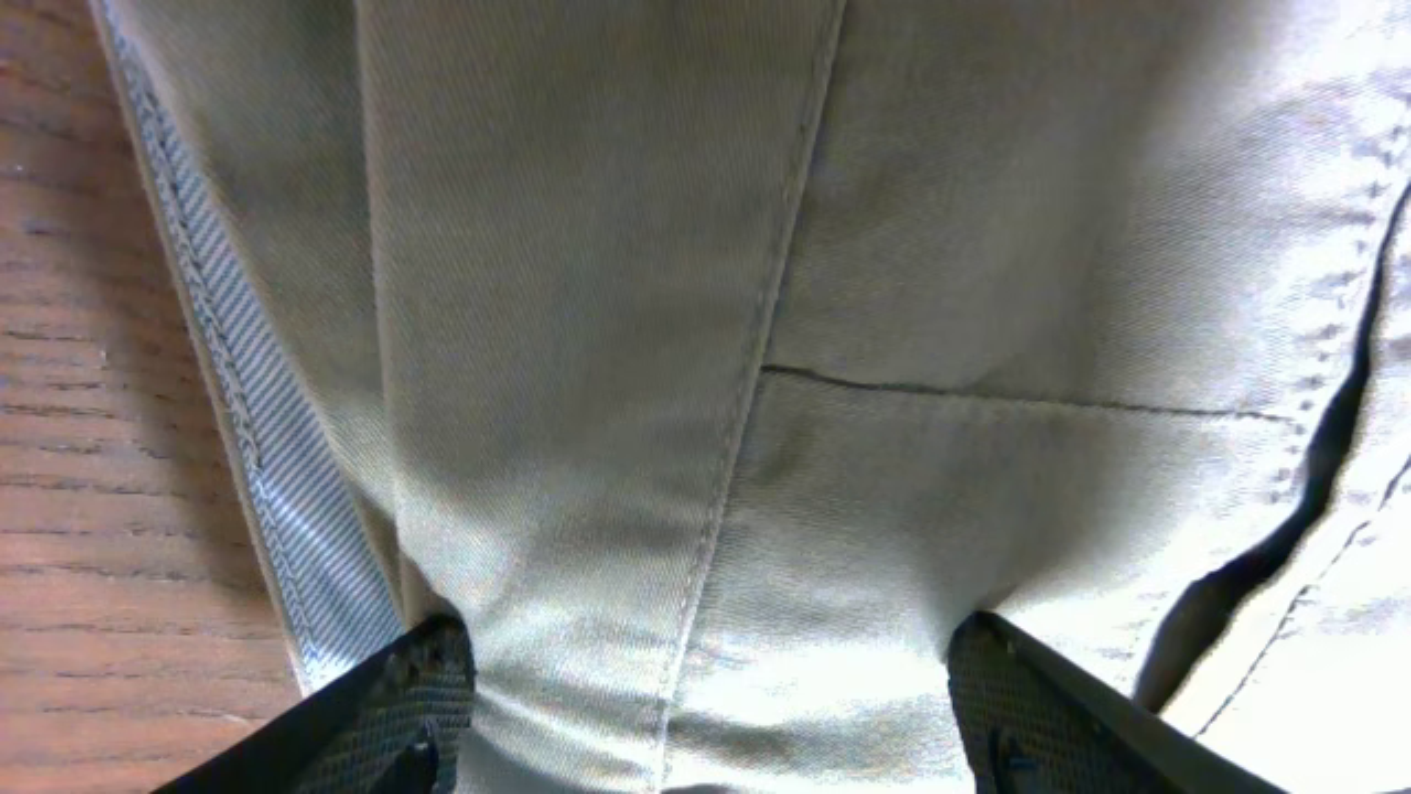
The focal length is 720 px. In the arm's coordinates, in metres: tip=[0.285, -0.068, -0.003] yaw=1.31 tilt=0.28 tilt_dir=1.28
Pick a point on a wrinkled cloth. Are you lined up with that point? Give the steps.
Wrinkled cloth: at (816, 312)
Going straight down, the gripper lands at: (702, 651)
Gap right in the picture ≈ 0.011 m
Gap up in the picture ≈ 0.047 m
Picture right, in the arm's axes = (cos(yaw), sin(yaw)) = (cos(1.31), sin(1.31)) = (0.258, 0.966)
Picture up, in the arm's axes = (-sin(yaw), cos(yaw)) = (-0.966, 0.258)
Move = gap right × picture right + gap up × picture up = 0.011 × (0.258, 0.966) + 0.047 × (-0.966, 0.258) = (-0.043, 0.023) m
Target = tip + move = (0.285, -0.068) + (-0.043, 0.023) = (0.242, -0.045) m
Distance to move = √((-0.043)² + 0.023²) = 0.049 m
Lined up (within 0.02 m)? 0.049 ≥ 0.02, so no
